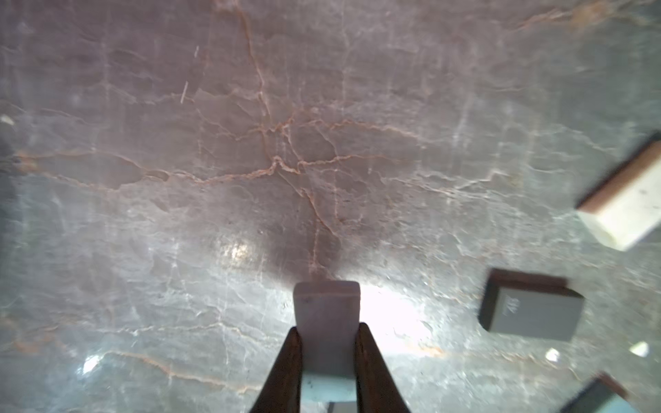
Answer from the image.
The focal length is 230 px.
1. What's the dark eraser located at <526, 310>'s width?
0.025m
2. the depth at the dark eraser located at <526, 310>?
0.116m
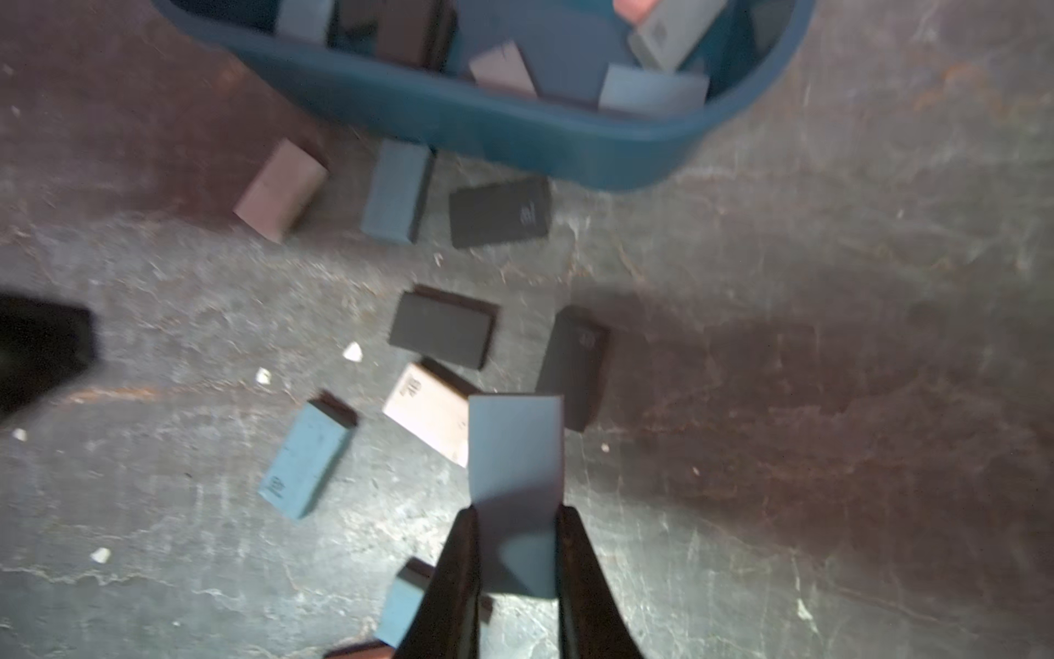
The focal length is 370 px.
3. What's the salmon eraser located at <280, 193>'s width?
0.029m
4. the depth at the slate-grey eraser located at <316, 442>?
0.168m
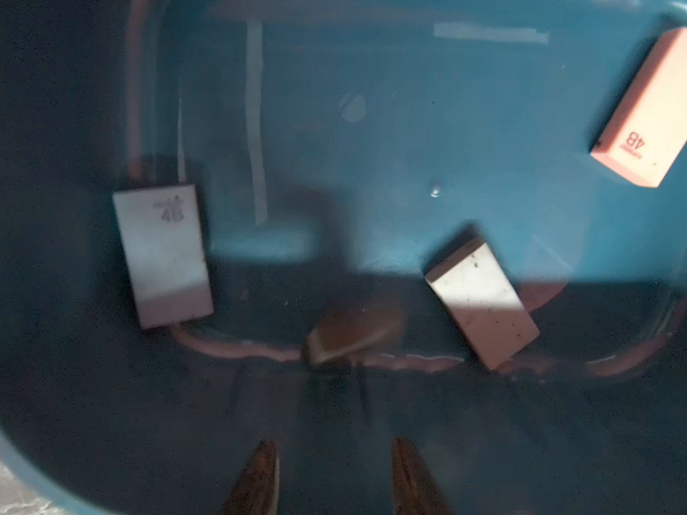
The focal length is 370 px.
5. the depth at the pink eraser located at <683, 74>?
0.125m
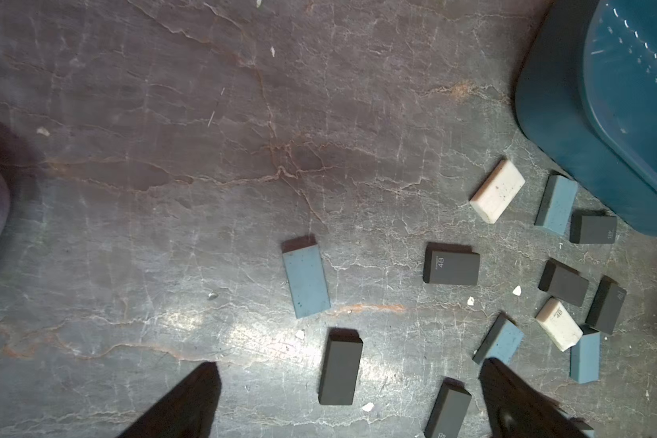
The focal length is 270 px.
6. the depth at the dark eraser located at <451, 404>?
0.218m
